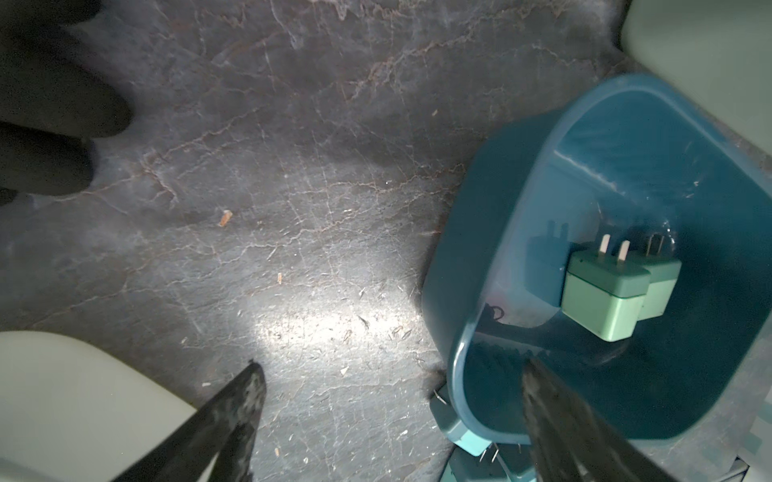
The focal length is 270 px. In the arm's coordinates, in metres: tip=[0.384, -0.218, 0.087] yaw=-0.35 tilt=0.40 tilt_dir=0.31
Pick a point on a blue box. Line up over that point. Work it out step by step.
Blue box: pixel (481, 259)
Spot straight below the gripper: (351, 298)
Error right in the picture ≈ 0.045 m
Error up in the picture ≈ 0.035 m
Picture right, in the arm's axes = (cos(yaw), sin(yaw)) = (cos(-0.35), sin(-0.35)) = (0.939, -0.343)
Picture up, in the arm's axes = (-sin(yaw), cos(yaw)) = (0.343, 0.939)
Move = error right × picture right + error up × picture up = 0.045 × (0.939, -0.343) + 0.035 × (0.343, 0.939) = (0.054, 0.017) m
New position = tip + move = (0.384, -0.218) + (0.054, 0.017) = (0.438, -0.201) m
Length of the move = √(0.054² + 0.017²) = 0.057 m
Lined up already (within 0.02 m)? 0.057 ≥ 0.02, so no
